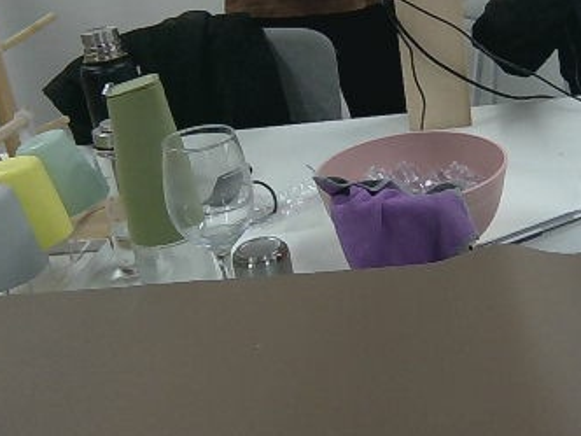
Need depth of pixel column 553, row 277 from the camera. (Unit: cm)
56.3 centimeters.
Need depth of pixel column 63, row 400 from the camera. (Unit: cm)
54.1 centimeters.
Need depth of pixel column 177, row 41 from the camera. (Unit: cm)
139.3 centimeters.
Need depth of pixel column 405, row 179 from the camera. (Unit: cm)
87.1 centimeters.
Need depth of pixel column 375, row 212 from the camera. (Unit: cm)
73.2 centimeters.
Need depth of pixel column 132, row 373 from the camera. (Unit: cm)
55.3 centimeters.
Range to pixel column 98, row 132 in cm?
87.0 centimeters.
